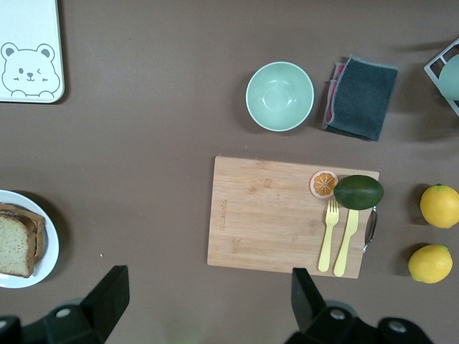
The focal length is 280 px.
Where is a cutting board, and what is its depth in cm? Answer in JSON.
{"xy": [268, 218], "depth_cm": 57.1}
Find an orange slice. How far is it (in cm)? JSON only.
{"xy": [324, 180], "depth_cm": 54.9}
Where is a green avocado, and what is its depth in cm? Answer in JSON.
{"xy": [357, 193], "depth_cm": 49.7}
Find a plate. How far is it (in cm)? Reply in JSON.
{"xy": [45, 265], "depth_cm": 59.6}
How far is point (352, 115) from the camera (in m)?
0.515
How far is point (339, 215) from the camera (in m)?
0.563
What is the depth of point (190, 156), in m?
0.567
